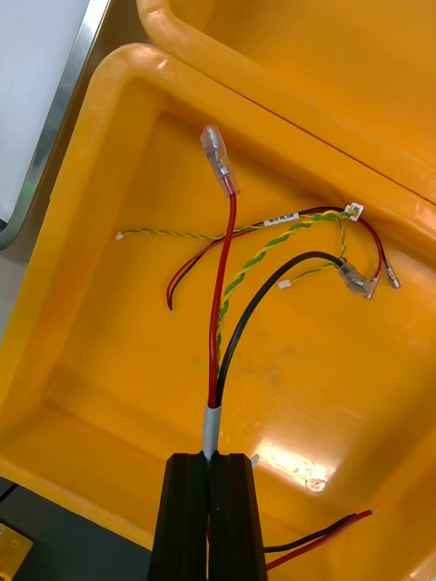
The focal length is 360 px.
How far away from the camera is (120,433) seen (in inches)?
12.72

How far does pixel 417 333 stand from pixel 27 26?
343mm

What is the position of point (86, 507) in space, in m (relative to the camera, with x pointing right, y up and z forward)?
(-0.093, -0.164, 0.266)

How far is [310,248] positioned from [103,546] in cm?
171.5

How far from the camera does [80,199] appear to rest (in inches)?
7.79

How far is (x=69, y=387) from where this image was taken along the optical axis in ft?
1.029

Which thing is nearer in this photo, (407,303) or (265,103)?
(265,103)

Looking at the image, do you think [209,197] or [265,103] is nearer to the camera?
[265,103]

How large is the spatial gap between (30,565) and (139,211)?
6.341 feet

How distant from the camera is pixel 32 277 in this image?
21.4cm

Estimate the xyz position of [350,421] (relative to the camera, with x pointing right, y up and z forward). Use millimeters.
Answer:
(115, -108, 293)

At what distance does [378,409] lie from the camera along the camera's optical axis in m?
0.287

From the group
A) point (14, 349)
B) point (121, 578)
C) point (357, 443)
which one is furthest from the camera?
point (121, 578)

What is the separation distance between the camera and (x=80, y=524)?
4.739 ft

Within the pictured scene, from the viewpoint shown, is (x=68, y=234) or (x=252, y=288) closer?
(x=68, y=234)

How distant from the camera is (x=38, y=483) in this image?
0.264m

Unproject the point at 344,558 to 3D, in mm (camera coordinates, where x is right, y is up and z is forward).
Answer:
(116, -231, 305)

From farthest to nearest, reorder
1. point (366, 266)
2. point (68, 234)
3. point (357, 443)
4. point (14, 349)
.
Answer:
point (357, 443)
point (366, 266)
point (14, 349)
point (68, 234)

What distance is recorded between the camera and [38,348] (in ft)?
0.834

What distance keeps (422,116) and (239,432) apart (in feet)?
0.885

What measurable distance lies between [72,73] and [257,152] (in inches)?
4.74

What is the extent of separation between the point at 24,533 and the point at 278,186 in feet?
6.070

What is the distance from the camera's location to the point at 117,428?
321 millimetres
